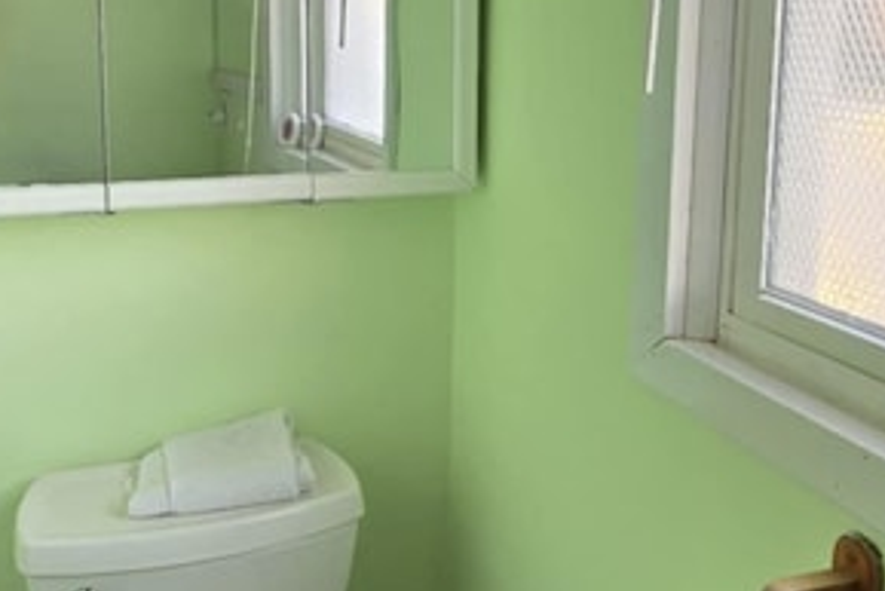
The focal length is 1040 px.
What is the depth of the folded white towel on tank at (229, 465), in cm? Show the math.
Opposite edges: (127, 496), (308, 462)
Real size ≈ 26.6 cm
Size in pixels = √((308 − 127)² + (496 − 462)²) = 184 px
Depth = focal length × real size / size in pixels = 1040 × 26.6 / 184 = 150.3 cm
